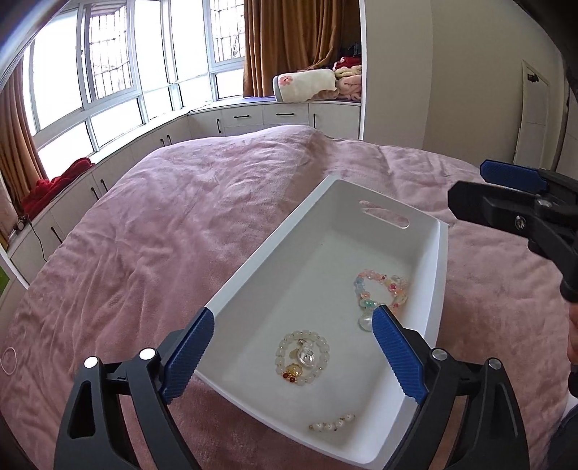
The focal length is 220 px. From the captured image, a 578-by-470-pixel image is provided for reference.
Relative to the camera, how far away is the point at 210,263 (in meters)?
0.300

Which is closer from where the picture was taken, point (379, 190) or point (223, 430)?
point (223, 430)

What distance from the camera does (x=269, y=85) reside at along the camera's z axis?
1557mm

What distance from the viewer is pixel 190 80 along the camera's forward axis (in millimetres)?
1791

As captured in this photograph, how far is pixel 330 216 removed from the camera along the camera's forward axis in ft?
1.098

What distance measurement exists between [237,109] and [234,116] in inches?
2.37

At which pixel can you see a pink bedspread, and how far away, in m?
(152, 231), 0.418 m

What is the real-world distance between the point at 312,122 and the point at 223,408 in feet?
5.503

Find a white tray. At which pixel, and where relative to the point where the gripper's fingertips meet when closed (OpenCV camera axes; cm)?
[269,250], offset (-2.0, -3.4, 7.5)

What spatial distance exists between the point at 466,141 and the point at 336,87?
951 millimetres

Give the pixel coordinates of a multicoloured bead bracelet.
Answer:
(383, 289)

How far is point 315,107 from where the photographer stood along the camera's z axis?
1.339m

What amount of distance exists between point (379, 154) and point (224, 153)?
506 mm

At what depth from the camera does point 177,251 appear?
0.360 m

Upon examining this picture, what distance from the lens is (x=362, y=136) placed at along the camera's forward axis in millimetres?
1146

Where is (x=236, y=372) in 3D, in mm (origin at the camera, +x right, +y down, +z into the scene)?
(-61, 137, 216)

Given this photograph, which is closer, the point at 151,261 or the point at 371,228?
the point at 371,228

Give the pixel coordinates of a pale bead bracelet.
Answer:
[302, 357]

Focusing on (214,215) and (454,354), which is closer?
(454,354)

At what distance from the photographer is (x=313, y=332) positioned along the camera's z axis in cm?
25.2

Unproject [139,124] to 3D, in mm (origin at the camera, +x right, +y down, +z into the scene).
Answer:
(-1560, -1284, 1616)
